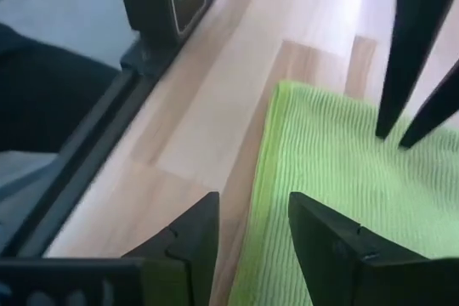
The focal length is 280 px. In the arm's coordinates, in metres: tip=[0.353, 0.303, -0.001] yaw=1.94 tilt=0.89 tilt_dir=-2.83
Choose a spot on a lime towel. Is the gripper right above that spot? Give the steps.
Lime towel: pixel (418, 192)
Spot straight below the gripper: (250, 209)
Gap right in the picture ≈ 0.080 m
Gap up in the picture ≈ 0.010 m
Picture right, in the arm's axes = (cos(yaw), sin(yaw)) = (cos(1.94), sin(1.94)) = (-0.361, 0.933)
Picture up, in the arm's axes = (-sin(yaw), cos(yaw)) = (-0.933, -0.361)
Move = gap right × picture right + gap up × picture up = 0.080 × (-0.361, 0.933) + 0.010 × (-0.933, -0.361) = (-0.038, 0.071) m
Target = tip + move = (0.353, 0.303) + (-0.038, 0.071) = (0.315, 0.374) m
Length of the move = √((-0.038)² + 0.071²) = 0.081 m
Lined up (within 0.02 m)? 0.081 ≥ 0.02, so no
